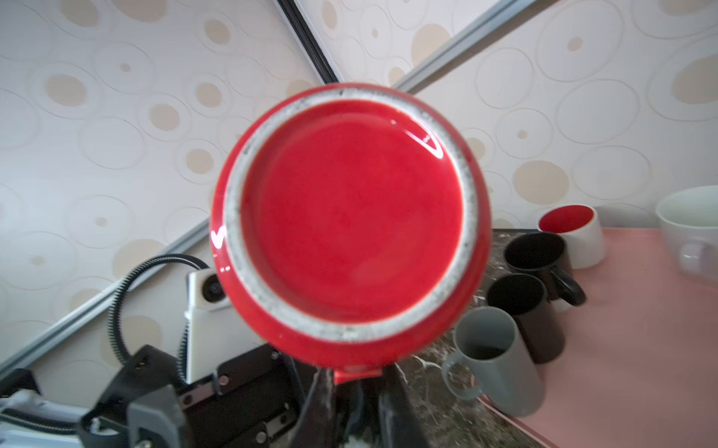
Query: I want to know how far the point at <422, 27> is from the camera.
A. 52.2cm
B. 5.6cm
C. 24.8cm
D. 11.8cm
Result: A
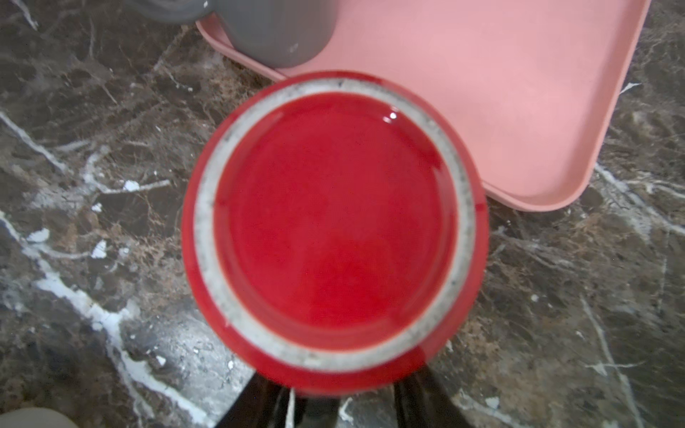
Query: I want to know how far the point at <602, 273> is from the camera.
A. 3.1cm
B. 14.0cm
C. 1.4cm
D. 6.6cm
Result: B
